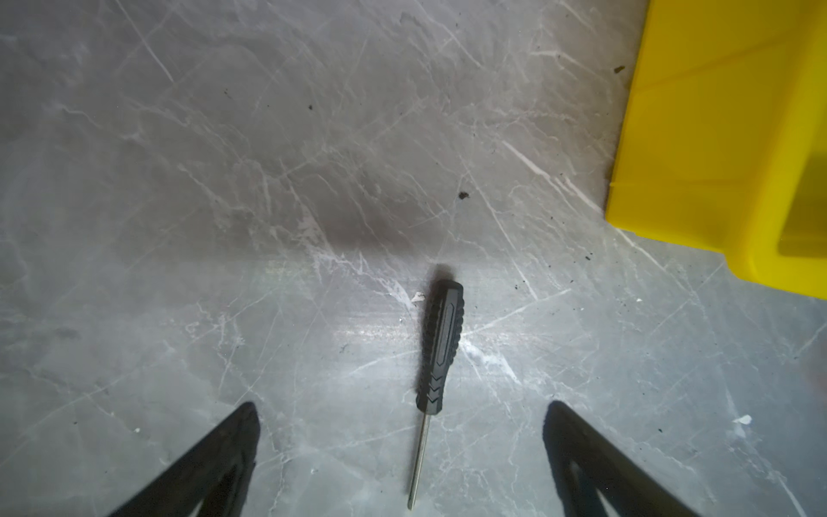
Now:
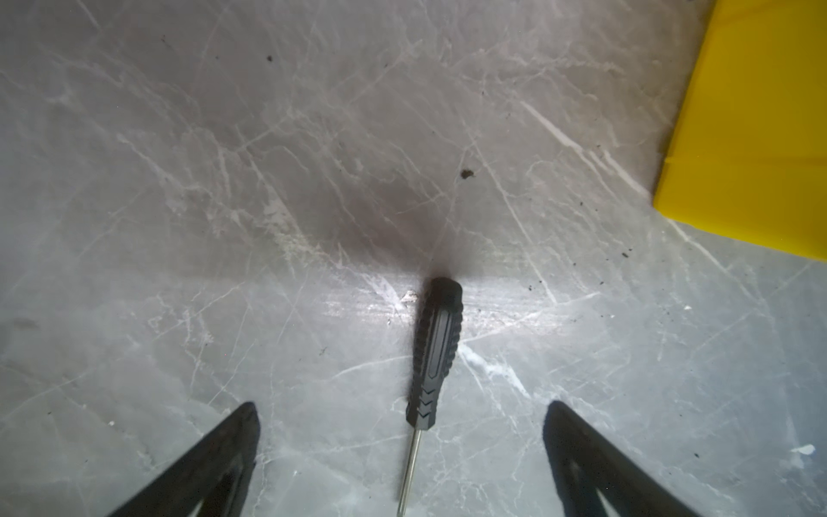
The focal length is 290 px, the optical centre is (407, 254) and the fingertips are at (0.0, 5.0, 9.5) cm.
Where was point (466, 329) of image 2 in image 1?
[466, 323]
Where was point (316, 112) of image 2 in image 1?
[345, 148]
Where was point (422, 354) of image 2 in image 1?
[431, 344]
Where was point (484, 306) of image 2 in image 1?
[479, 303]
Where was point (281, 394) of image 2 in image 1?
[303, 392]
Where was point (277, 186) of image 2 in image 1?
[310, 206]
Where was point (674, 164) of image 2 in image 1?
[617, 187]
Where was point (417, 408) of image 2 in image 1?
[426, 394]
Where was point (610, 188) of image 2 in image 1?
[572, 206]
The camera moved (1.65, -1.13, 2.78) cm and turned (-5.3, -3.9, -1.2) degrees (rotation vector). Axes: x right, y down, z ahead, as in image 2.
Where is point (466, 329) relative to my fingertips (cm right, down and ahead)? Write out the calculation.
Match in image 1: (466, 323)
Lens distortion: small
Without the rotation = (466, 323) rotated by (5.3, 3.9, 1.2) degrees = (484, 297)
Shift in y = 297 - 329 = -32 px
Pixels from centre = 297 - 254 = 43 px
Depth = (focal length * move down - pixels from centre * move ahead) / shift = (290 * (-1.13) - 43 * 2.78) / (-32) = (-327.7 - 119.54) / (-32) = -447.24 / (-32) = 14.0 cm
Right of the camera ~ 2.8 cm
Down from the camera ~ 3.4 cm
Offset = (right, down, depth) - fingertips = (2.8, 3.4, 14.0) - (0.0, 5.0, 9.5) = (2.8, -1.6, 4.5) cm
Would the fingertips close on that exact spot? no
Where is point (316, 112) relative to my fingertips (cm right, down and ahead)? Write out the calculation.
Match in image 1: (345, 148)
Lens distortion: small
Without the rotation = (345, 148) rotated by (5.3, 3.9, 1.2) degrees = (366, 117)
Shift in x = 366 - 316 = 50 px
Pixels from centre = 366 - 407 = -41 px
Depth = (focal length * move right - pixels from centre * move ahead) / shift = (290 * 1.65 - (-41) * 2.78) / 50 = (478.5 - (-113.98)) / 50 = 592.48 / 50 = 11.8 cm
Right of the camera ~ -3.7 cm
Down from the camera ~ -5.4 cm
Offset = (right, down, depth) - fingertips = (-3.7, -5.4, 11.8) - (0.0, 5.0, 9.5) = (-3.7, -10.4, 2.3) cm
Would the fingertips close on that exact spot? no
